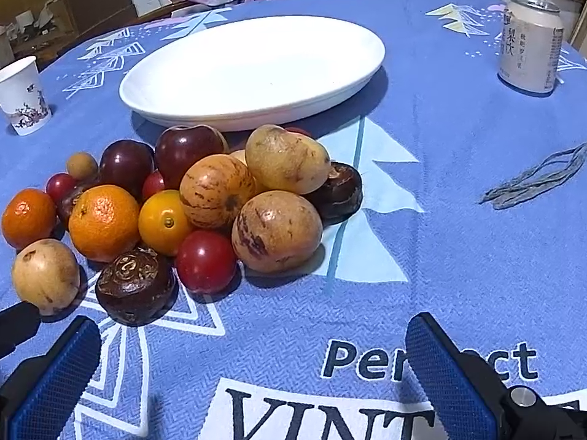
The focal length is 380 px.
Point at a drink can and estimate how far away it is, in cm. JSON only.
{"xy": [534, 26], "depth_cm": 24.1}
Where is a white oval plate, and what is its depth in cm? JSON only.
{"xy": [268, 70], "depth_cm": 37.4}
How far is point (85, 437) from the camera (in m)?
0.138
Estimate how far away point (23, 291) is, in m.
0.183
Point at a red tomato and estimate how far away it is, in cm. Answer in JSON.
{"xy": [207, 259], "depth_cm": 18.1}
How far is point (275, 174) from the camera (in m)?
0.182
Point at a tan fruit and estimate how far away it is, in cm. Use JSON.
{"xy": [217, 187], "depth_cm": 18.1}
